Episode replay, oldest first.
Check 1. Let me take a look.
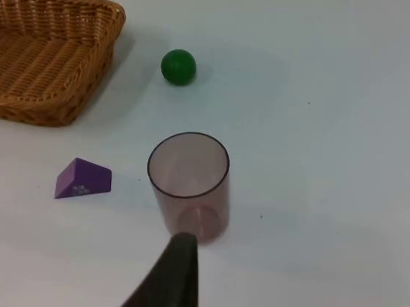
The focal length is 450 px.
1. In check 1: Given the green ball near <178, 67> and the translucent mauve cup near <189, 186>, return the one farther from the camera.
Of the two, the green ball near <178, 67> and the translucent mauve cup near <189, 186>, the farther is the green ball.
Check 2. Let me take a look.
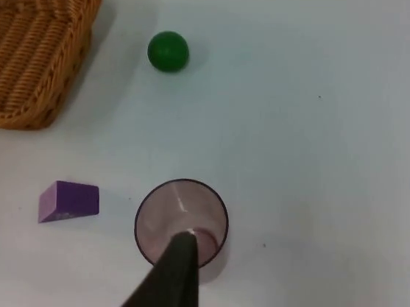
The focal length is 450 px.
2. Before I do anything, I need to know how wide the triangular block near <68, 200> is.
The physical width of the triangular block near <68, 200> comes out to 3.7 centimetres.
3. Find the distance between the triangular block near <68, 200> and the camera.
The distance from the camera to the triangular block near <68, 200> is 41.9 centimetres.
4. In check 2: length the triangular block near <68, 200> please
Measured along its longest side, the triangular block near <68, 200> is about 5.8 centimetres.
